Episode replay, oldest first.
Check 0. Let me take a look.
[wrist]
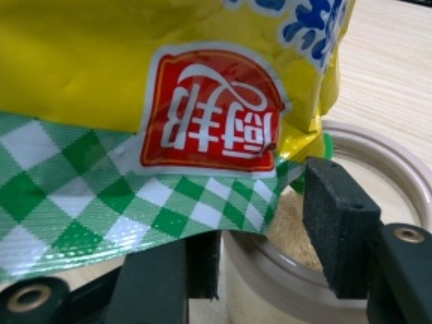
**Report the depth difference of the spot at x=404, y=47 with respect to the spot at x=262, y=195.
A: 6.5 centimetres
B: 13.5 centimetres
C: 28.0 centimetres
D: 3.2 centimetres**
C: 28.0 centimetres

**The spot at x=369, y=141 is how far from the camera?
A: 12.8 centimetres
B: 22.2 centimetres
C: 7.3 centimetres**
A: 12.8 centimetres

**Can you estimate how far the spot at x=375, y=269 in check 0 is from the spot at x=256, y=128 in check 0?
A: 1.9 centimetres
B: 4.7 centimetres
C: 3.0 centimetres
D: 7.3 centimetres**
B: 4.7 centimetres

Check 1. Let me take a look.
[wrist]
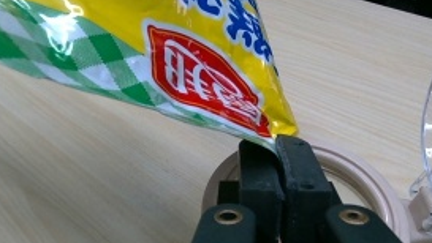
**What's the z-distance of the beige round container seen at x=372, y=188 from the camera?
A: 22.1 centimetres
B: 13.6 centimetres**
B: 13.6 centimetres

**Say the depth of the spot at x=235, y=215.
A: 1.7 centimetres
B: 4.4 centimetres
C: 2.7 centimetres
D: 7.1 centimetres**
D: 7.1 centimetres

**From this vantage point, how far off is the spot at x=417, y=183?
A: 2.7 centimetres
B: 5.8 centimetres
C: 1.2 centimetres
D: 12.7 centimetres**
D: 12.7 centimetres

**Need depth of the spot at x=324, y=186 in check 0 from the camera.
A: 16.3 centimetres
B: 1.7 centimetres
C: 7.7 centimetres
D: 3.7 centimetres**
C: 7.7 centimetres

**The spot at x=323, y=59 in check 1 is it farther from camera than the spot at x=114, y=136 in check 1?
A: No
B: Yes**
B: Yes

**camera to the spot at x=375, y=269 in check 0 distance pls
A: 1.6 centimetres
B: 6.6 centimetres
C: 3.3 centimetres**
B: 6.6 centimetres

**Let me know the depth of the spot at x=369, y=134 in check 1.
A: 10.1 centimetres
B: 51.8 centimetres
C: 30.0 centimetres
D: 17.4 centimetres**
C: 30.0 centimetres

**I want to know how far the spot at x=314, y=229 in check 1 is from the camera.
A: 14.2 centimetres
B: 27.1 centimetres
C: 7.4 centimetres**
C: 7.4 centimetres

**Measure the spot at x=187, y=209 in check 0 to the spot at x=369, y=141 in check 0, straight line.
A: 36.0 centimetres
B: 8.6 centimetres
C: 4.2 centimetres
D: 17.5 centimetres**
B: 8.6 centimetres

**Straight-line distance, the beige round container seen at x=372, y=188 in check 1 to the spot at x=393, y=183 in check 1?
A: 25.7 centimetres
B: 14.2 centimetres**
B: 14.2 centimetres

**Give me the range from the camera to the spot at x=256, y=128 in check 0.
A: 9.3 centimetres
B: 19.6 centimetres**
A: 9.3 centimetres

